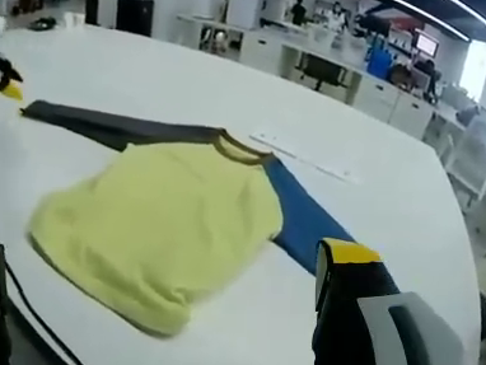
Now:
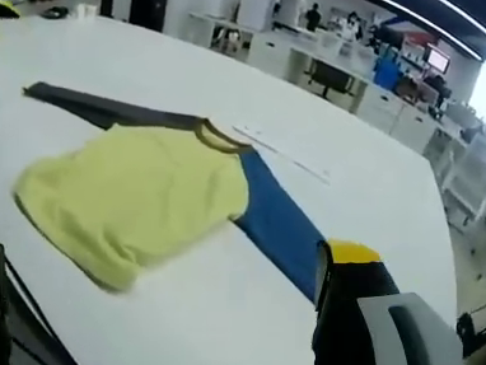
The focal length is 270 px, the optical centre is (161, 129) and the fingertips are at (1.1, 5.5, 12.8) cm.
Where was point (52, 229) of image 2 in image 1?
[83, 276]
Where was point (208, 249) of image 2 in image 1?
[252, 275]
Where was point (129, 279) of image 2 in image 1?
[181, 322]
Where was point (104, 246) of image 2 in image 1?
[147, 290]
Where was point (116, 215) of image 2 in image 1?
[150, 250]
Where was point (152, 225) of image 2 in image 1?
[194, 259]
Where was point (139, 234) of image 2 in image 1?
[182, 270]
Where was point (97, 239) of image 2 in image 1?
[137, 284]
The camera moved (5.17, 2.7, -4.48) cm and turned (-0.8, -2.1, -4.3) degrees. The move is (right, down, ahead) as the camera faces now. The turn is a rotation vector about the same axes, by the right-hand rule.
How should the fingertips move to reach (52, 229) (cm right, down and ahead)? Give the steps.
In image 1: (83, 276)
Lens distortion: too large to triangulate
Depth ≈ 32.8 cm
Right of the camera ≈ -14.7 cm
Down from the camera ≈ 13.6 cm
Offset = (right, down, depth) − fingertips = (-14.7, 13.6, 32.8) − (1.1, 5.5, 12.8) = (-15.8, 8.1, 20.0) cm
Is that point where the fingertips would close? no
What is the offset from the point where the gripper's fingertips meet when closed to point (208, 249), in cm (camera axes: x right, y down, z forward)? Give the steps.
In image 1: (252, 275)
Lens distortion: too large to triangulate
Depth ≈ 34.7 cm
Right of the camera ≈ 6.6 cm
Down from the camera ≈ 16.8 cm
Offset = (right, down, depth) − fingertips = (6.6, 16.8, 34.7) − (1.1, 5.5, 12.8) = (5.5, 11.3, 21.9) cm
Is that point where the fingertips would close? no
